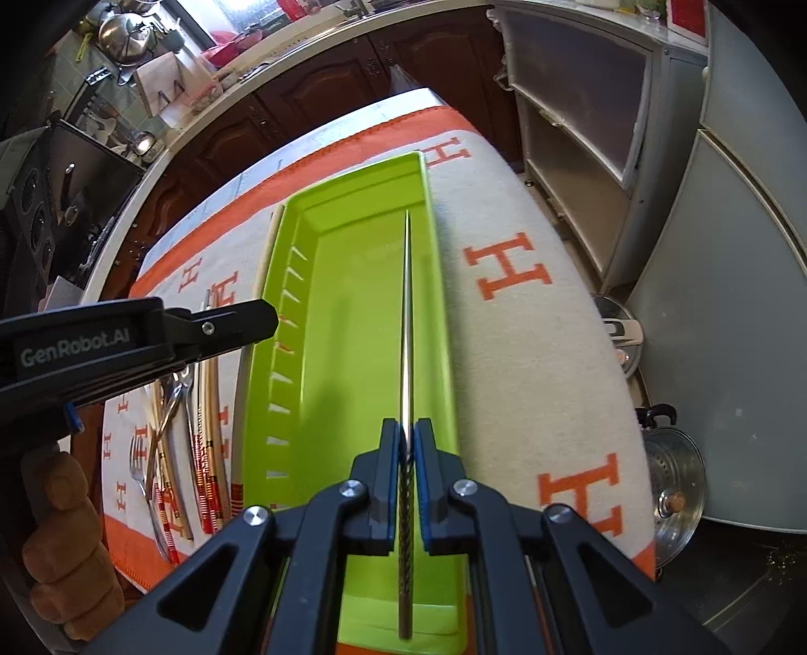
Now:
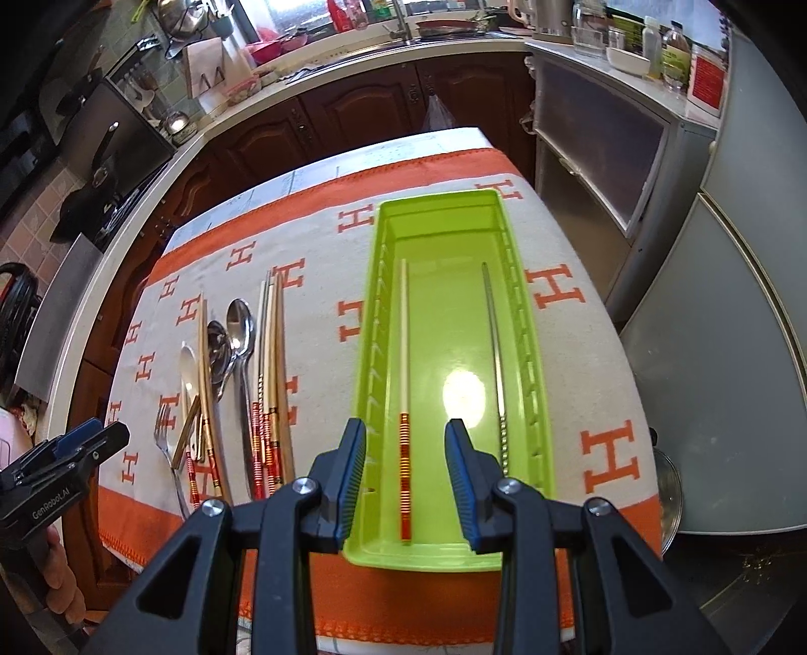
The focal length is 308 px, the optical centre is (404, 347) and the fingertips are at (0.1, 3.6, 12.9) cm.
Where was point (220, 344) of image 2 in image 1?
[168, 376]
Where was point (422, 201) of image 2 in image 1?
[336, 184]
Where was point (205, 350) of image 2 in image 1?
[156, 384]
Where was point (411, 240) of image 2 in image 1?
[336, 232]
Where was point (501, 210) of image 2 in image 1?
[422, 177]
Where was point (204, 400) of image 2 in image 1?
[159, 433]
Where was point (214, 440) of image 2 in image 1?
[170, 472]
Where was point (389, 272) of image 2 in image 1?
[305, 278]
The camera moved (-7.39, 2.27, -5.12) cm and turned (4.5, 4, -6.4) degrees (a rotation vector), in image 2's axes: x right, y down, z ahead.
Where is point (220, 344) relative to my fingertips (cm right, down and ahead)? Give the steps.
In image 1: (168, 376)
Lens distortion: too large to triangulate
Estimated depth ≈ 28.5 cm
Right of the camera ≈ -19.5 cm
Down from the camera ≈ -0.3 cm
Offset = (right, down, depth) - fingertips = (-19.5, -0.3, 28.5) - (0.1, 3.6, 12.9) = (-19.6, -3.9, 15.6) cm
Would the fingertips close on that exact spot? no
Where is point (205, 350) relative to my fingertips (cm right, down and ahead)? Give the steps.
In image 1: (156, 384)
Lens distortion: too large to triangulate
Estimated depth ≈ 27.9 cm
Right of the camera ≈ -21.2 cm
Down from the camera ≈ 0.4 cm
Offset = (right, down, depth) - fingertips = (-21.2, 0.4, 27.9) - (0.1, 3.6, 12.9) = (-21.3, -3.2, 15.0) cm
Would the fingertips close on that exact spot? no
